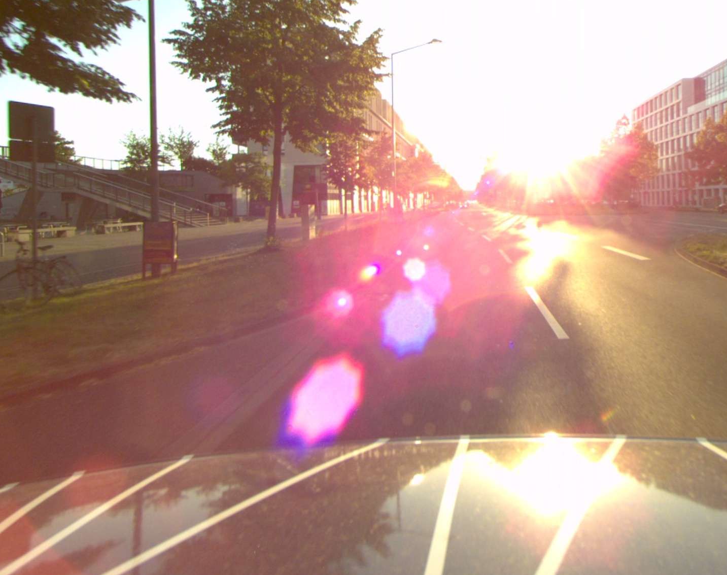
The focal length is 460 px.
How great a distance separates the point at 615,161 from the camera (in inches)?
1761

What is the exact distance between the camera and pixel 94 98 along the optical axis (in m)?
7.62

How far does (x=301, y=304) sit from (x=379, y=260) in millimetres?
4829

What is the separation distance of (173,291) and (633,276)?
874cm

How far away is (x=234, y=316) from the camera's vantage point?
693 centimetres

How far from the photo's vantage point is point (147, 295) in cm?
936

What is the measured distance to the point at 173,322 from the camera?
7085 mm

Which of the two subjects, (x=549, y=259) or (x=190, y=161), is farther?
(x=190, y=161)

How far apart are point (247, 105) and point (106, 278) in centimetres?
550

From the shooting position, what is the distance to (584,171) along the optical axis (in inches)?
2416

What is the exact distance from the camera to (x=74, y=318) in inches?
308

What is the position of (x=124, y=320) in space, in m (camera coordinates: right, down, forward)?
(-3.07, 0.36, 7.26)

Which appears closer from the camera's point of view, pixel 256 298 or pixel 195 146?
pixel 256 298

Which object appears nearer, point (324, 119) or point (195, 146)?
point (324, 119)

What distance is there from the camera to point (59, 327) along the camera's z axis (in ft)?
23.8

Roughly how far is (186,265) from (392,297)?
29.1 feet

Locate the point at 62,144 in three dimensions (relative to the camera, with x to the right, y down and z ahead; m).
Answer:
(-43.75, -22.14, 78.29)

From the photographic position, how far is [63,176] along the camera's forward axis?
1842 inches

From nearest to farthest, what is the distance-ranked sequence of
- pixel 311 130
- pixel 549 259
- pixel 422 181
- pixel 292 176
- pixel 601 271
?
pixel 601 271, pixel 549 259, pixel 311 130, pixel 422 181, pixel 292 176

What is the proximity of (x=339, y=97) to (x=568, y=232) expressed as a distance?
1187cm

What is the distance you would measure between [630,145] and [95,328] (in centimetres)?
4813

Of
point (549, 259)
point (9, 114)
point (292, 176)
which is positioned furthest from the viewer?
point (292, 176)

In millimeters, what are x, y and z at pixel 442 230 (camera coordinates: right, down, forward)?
(4402, -3053, 24574)
